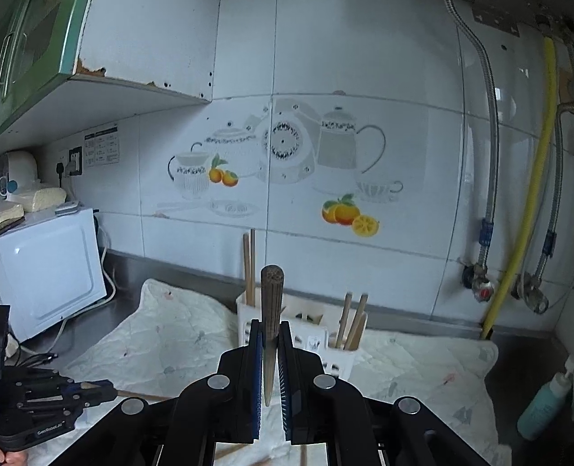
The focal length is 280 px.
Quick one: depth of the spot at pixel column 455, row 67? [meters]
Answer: 0.341 m.
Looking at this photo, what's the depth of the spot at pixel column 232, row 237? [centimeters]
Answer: 54.0 cm.
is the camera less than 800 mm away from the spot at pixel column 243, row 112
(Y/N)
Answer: Y.
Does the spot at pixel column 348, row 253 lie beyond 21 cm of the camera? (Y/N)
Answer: Y.
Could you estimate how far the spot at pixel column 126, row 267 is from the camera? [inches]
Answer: 25.6 in.
